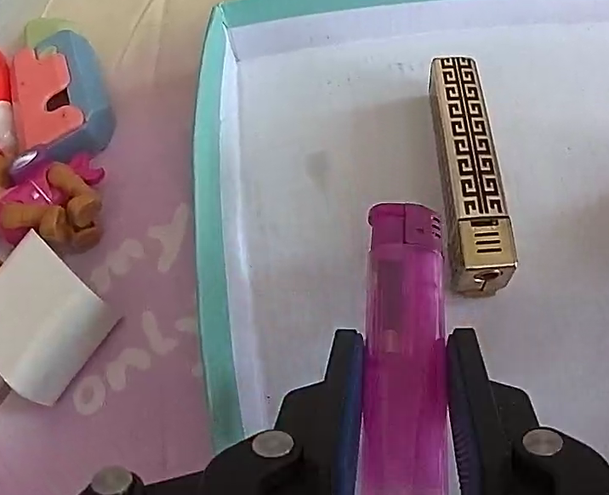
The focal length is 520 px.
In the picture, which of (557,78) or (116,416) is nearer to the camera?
(116,416)

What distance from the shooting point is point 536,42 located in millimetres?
193

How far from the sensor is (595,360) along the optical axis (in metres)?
0.139

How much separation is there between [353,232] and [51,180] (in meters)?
0.110

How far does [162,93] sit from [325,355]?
12.8 cm

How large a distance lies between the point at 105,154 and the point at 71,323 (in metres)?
0.078

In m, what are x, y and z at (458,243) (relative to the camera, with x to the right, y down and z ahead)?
(0.044, -0.001, 0.145)

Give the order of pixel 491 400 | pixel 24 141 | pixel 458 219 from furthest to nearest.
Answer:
pixel 24 141
pixel 458 219
pixel 491 400

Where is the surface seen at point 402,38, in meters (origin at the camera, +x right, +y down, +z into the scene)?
(0.039, -0.086, 0.201)

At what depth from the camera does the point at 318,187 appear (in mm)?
177

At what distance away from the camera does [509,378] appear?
0.465ft

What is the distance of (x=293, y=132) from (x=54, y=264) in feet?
0.314

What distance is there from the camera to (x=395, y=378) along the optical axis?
12.2 centimetres

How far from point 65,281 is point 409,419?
10.9 centimetres

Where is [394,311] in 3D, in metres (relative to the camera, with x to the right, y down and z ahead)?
(0.022, 0.016, 0.127)

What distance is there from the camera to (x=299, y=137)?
0.186m

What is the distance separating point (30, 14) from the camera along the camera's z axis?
0.244m

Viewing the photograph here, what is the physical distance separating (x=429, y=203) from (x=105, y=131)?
0.129 meters

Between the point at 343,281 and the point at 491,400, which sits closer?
the point at 491,400

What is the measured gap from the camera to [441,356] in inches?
4.82

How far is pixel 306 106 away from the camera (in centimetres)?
19.2

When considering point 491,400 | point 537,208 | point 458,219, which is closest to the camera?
point 491,400
